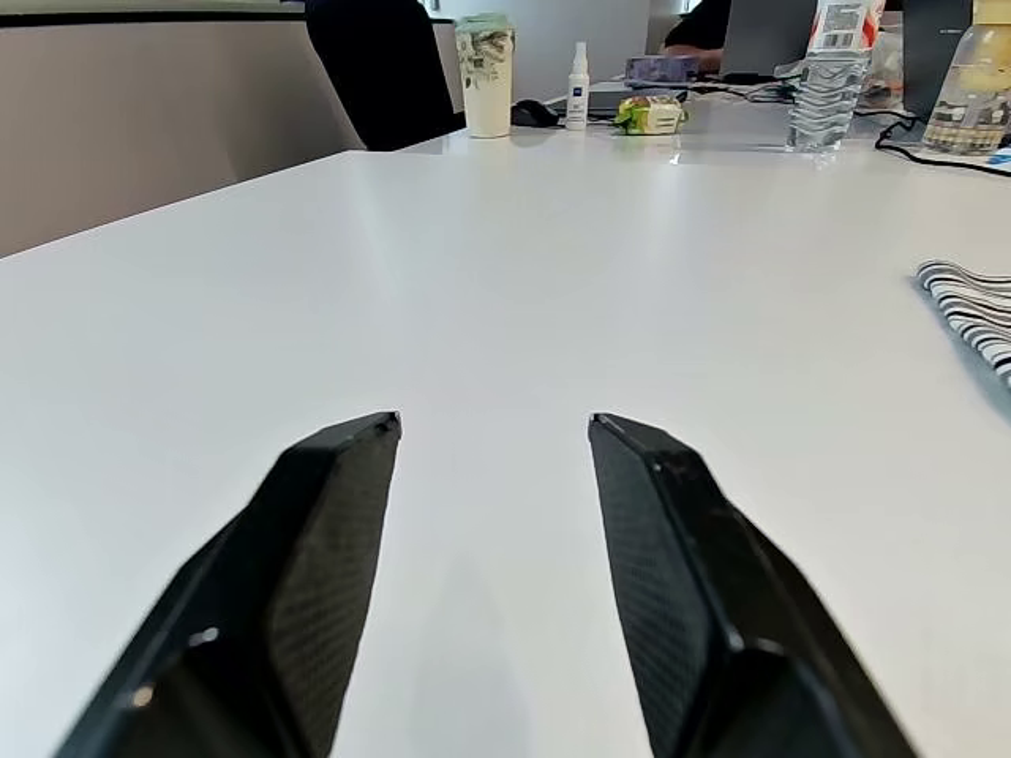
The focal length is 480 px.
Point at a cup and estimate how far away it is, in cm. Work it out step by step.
Location: (487, 49)
Opposite edges: (462, 76), (512, 76)
Size in pixels = 512 − 462 = 50 px
Physical size ≈ 7.5 cm
Depth = focal length × physical size ÷ size in pixels = 480 × 7.5 ÷ 50 = 72.0 cm
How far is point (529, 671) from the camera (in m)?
0.121
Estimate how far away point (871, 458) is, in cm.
17.3
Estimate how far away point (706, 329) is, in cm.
25.2
